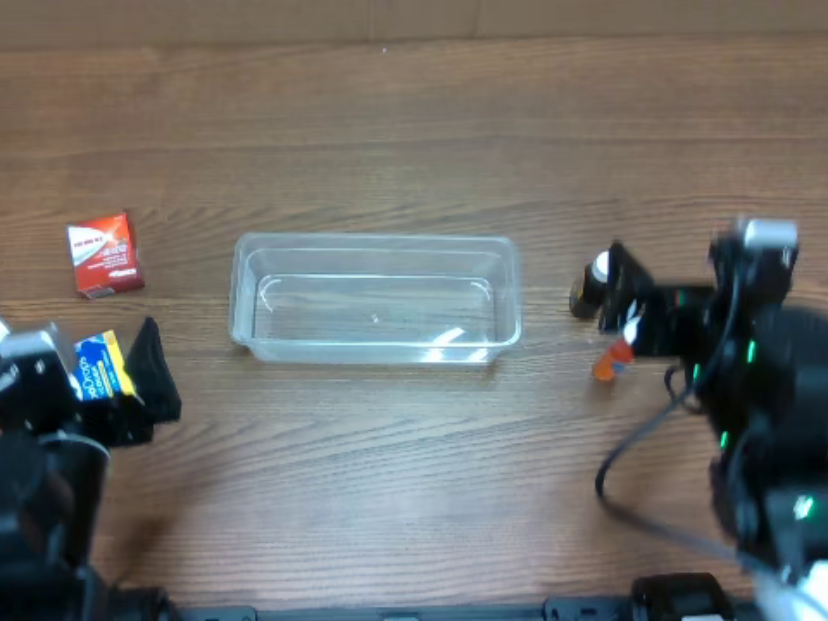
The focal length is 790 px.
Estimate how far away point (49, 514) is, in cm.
49.9
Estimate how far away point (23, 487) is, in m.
0.470
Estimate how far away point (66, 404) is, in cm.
58.3
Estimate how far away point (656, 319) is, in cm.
59.9
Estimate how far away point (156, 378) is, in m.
0.601
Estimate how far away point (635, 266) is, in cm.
61.0
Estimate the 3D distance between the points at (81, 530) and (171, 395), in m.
0.123
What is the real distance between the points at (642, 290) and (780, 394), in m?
0.143
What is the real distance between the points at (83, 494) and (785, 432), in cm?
47.2
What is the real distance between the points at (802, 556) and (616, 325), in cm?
22.6
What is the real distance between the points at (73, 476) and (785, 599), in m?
0.472
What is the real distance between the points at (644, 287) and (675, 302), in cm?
2.6
